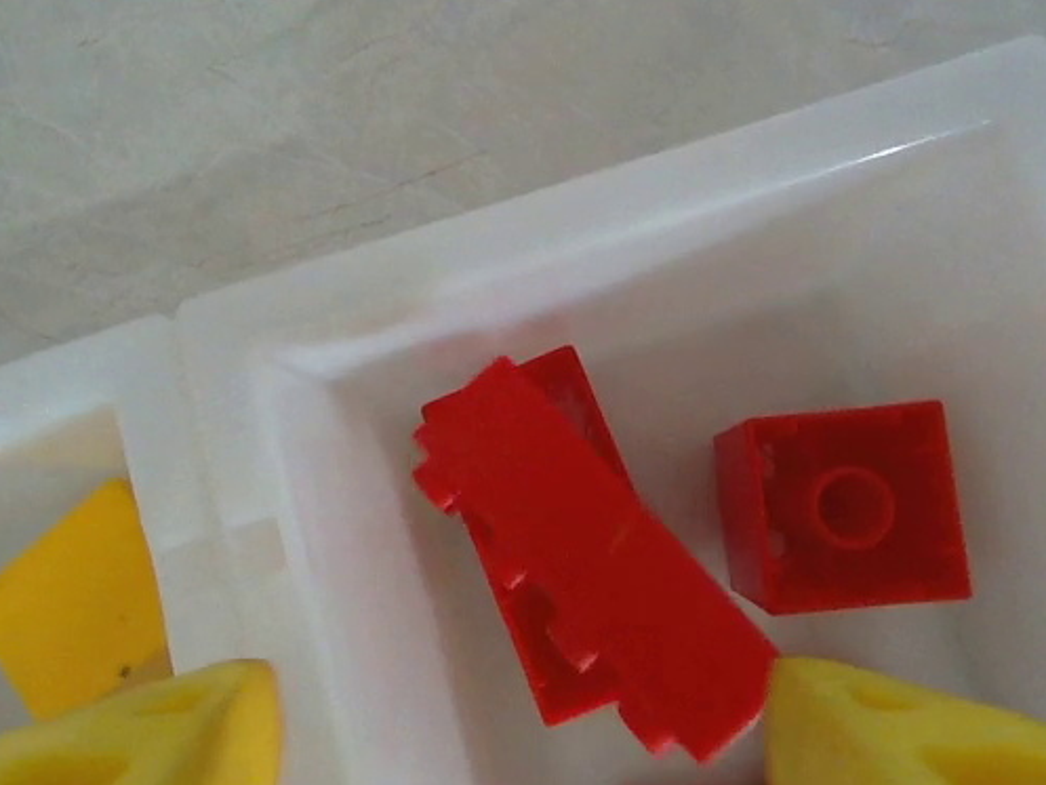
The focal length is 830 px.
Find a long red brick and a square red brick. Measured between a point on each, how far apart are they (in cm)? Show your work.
Long red brick: pixel (592, 558), depth ~ 12.1 cm
Square red brick: pixel (845, 506), depth ~ 13.9 cm
Offset in the image plane ~ 4.5 cm
Depth offset = 13.9 - 12.1 = 1.8 cm
Straight-line distance = sqrt(offset in the image plane**2 + depth offset**2) = sqrt(4.5**2 + 1.8**2) = 4.8 cm
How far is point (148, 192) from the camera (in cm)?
20.0
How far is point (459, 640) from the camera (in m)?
0.175
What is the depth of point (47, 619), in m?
0.155
